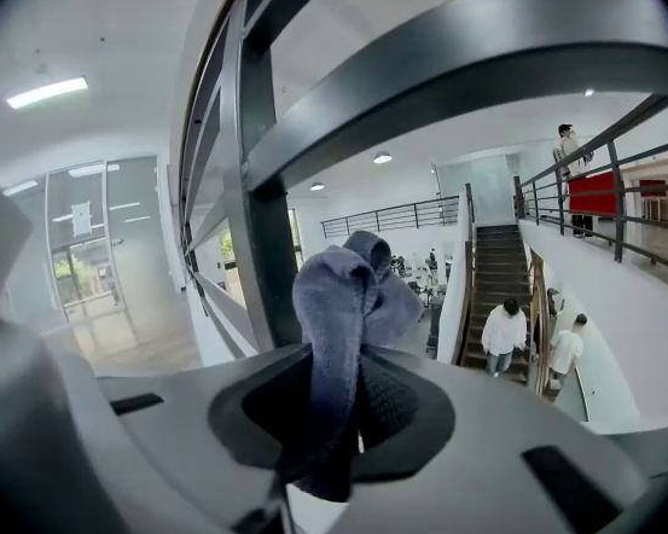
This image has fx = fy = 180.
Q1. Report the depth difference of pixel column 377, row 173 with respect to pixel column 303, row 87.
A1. ~3.63 metres

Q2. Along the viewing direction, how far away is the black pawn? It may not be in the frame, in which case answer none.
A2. none

